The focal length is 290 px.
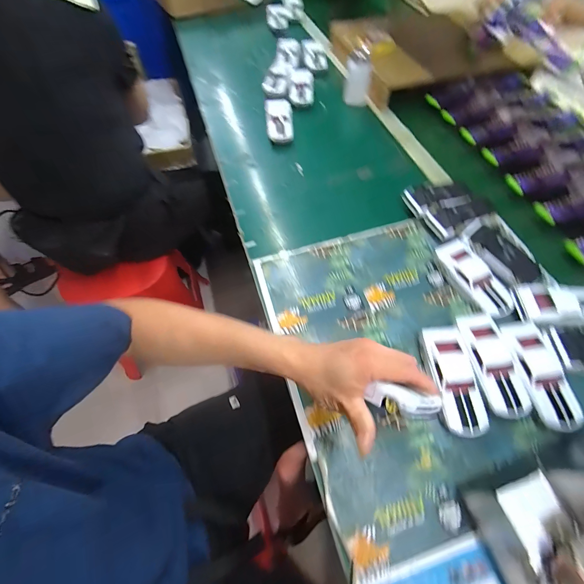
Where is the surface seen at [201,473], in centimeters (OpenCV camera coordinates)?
(-15.9, 31.8, 51.6)

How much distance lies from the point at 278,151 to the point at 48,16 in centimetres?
48.6

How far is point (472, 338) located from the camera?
399mm

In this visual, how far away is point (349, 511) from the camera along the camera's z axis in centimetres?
33.2

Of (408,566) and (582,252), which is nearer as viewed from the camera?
(408,566)

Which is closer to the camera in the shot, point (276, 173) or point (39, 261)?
point (276, 173)

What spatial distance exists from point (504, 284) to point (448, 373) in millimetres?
184

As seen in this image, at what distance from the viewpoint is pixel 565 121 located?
0.663m

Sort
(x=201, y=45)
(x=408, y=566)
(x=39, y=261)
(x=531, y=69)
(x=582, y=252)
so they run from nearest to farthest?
(x=408, y=566) → (x=582, y=252) → (x=531, y=69) → (x=201, y=45) → (x=39, y=261)

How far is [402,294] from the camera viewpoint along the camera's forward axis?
0.475 m

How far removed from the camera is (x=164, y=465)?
0.447 metres

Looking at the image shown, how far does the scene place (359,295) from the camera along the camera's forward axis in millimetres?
473

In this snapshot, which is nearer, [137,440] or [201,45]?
[137,440]

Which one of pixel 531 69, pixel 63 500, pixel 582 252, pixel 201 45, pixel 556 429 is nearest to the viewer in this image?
pixel 63 500

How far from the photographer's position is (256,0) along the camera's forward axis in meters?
1.034

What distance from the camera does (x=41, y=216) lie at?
68.1 centimetres

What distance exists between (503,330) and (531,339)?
3.7cm

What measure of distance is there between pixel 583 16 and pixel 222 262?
1572 mm

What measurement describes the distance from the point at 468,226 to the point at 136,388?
121.3 cm

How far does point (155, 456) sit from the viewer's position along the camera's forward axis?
0.454m

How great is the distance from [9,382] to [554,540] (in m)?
0.470

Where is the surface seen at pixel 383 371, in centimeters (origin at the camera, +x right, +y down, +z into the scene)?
(9.2, 8.0, 29.7)

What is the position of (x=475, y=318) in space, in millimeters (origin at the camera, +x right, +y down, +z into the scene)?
(259, 38, 416)
